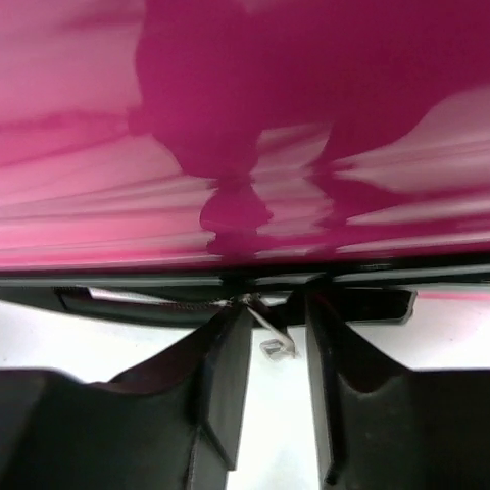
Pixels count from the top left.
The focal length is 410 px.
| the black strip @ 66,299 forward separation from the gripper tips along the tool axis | 2cm |
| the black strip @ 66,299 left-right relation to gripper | left |
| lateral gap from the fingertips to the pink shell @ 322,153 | right: 1cm |
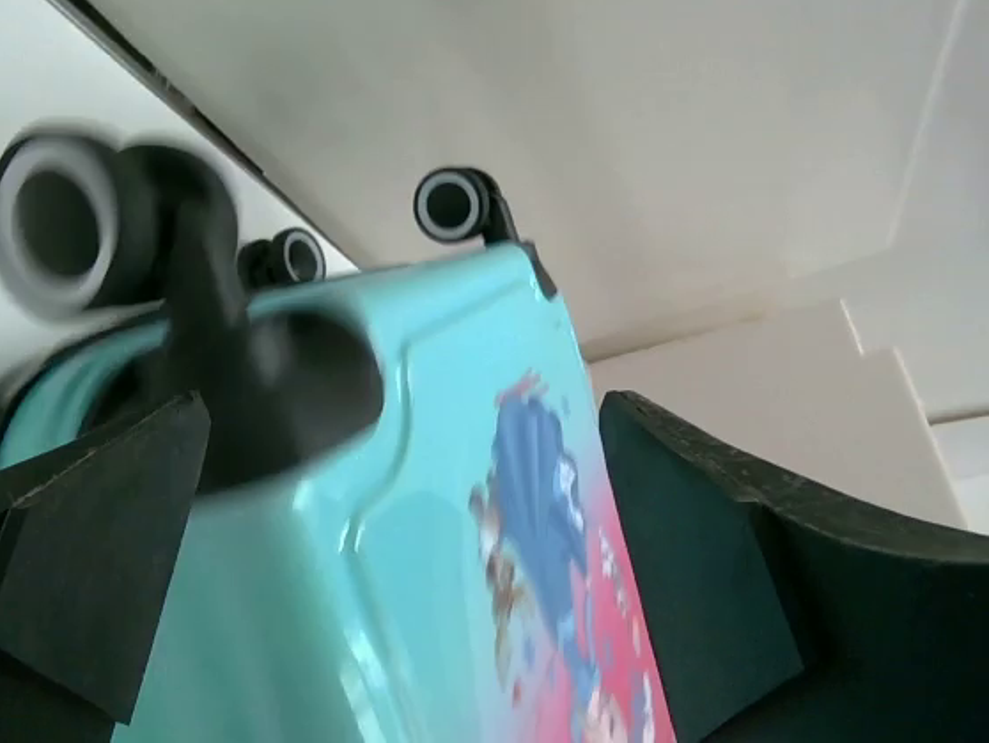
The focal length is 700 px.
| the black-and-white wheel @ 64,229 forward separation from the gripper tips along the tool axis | 5cm |
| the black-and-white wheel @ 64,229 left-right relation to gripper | left |
